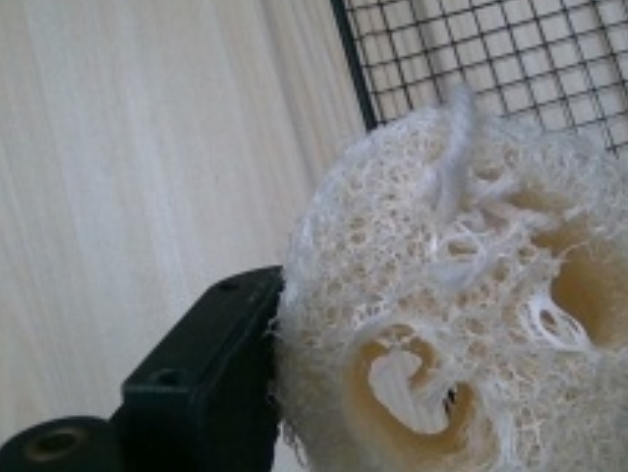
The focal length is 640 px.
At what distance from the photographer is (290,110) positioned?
0.28 meters

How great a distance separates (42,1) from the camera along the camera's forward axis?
0.31 m

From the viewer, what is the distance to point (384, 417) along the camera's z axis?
77mm

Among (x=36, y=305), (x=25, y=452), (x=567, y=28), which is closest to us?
(x=25, y=452)

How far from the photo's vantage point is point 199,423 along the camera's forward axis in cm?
6.6

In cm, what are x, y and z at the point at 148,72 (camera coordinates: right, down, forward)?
(-7.0, -7.1, 29.9)

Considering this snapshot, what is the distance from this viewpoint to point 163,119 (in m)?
0.29

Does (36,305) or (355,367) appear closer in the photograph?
(355,367)

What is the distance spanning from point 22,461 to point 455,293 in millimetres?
46

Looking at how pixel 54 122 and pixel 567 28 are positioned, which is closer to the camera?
pixel 567 28

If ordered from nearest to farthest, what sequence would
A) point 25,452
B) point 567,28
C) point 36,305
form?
point 25,452, point 567,28, point 36,305

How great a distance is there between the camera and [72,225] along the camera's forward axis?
29.3 cm

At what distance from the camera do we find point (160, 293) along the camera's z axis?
0.28 m

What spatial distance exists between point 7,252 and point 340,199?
25.8 cm

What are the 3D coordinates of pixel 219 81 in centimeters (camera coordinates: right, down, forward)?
(-3.9, -6.7, 29.3)

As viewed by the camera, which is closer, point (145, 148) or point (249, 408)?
point (249, 408)

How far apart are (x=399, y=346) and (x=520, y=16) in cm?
24.1

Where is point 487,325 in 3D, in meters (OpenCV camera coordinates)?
(0.020, 0.010, 0.071)

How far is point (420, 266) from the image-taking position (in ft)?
0.23

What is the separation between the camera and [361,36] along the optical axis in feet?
0.92

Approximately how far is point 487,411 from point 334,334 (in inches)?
0.79

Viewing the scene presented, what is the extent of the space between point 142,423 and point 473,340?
3.6cm
